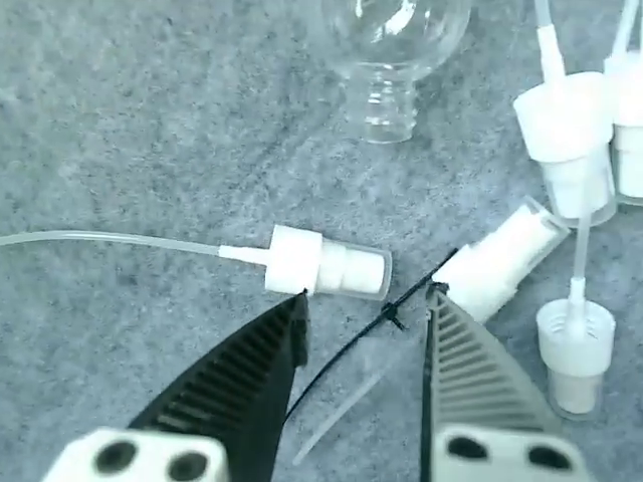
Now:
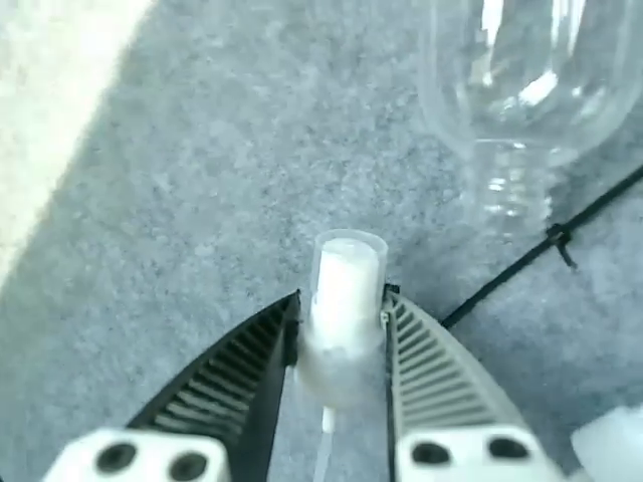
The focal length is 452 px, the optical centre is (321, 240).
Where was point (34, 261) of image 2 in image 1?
out of view
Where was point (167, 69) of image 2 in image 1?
out of view
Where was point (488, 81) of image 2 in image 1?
[360, 12]
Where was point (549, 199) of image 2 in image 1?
[414, 110]
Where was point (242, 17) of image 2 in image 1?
out of view
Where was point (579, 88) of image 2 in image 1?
[427, 16]
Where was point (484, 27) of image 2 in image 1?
out of view
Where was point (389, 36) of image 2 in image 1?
out of view
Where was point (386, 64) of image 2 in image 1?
out of view
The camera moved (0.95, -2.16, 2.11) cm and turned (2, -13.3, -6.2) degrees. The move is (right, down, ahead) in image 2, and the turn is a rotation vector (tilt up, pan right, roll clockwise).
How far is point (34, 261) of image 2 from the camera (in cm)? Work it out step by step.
In image 1: out of view, so can't triangulate
Depth ≈ 20.4 cm
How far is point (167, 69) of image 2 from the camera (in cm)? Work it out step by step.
In image 1: out of view, so can't triangulate
Depth ≈ 14.2 cm
